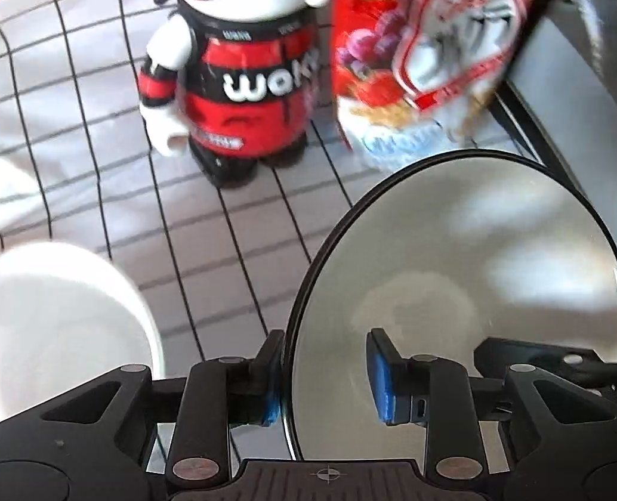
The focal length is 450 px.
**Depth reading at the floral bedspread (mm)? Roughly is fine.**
I don't see any floral bedspread in this image.

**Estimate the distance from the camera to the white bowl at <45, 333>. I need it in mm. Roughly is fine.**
Roughly 278 millimeters.

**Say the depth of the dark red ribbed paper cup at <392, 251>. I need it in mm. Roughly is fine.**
This image doesn't seem to have a dark red ribbed paper cup in it.

